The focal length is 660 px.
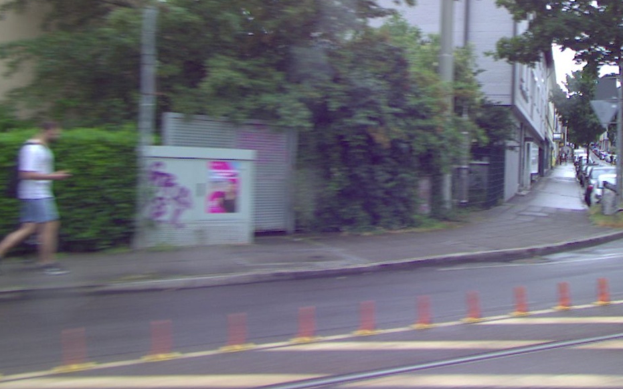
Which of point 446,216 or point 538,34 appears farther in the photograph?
point 538,34

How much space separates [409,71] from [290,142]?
2.78 m

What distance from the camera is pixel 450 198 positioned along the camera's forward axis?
647 inches

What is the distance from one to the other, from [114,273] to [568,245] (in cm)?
853

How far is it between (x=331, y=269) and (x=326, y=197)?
148 inches

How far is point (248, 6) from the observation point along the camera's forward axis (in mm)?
16142

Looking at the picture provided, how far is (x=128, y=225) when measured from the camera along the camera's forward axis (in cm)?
1067

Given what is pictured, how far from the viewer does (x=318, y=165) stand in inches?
523

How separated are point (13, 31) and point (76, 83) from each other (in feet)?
5.63

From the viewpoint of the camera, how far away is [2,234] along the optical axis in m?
8.79

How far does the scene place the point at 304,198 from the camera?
12.8 m

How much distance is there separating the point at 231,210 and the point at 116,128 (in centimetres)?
223

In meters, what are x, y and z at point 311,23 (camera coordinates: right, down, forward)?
(0.02, -3.40, 13.59)

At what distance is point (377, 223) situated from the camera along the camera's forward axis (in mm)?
13497

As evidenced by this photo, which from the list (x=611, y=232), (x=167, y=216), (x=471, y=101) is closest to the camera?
(x=167, y=216)

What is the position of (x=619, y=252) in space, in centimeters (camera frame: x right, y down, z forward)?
(552, 101, 1129)

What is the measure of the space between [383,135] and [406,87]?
4.02 ft

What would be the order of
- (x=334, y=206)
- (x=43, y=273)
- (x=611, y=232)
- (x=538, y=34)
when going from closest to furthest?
(x=43, y=273)
(x=334, y=206)
(x=611, y=232)
(x=538, y=34)

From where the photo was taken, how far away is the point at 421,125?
14.3 metres

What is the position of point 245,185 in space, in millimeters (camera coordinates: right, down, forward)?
(-1082, -162, 11489)

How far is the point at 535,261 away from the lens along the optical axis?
10.4 m

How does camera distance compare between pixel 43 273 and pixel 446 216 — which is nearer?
pixel 43 273

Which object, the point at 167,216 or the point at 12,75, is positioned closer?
the point at 167,216
